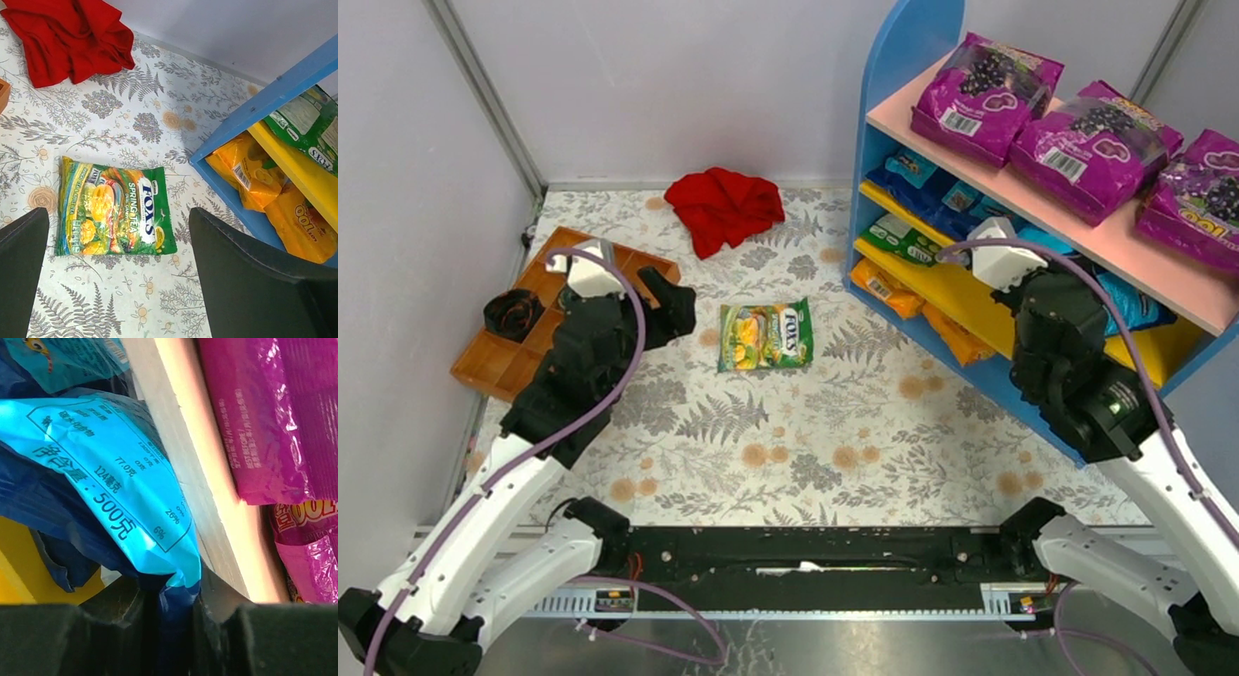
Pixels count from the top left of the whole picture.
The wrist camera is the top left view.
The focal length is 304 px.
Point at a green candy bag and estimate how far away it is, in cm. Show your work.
Pixel: (114, 214)
Edge pixels: (115, 167), (115, 253)
Apparent span = 253 - 167 = 86 px
True span ≈ 12.0 cm
Distance from the camera = focal length * true span / apparent span = 304 * 12.0 / 86 = 42.4 cm
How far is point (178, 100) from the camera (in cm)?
59.7
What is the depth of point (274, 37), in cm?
65.6
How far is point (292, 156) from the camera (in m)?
0.438
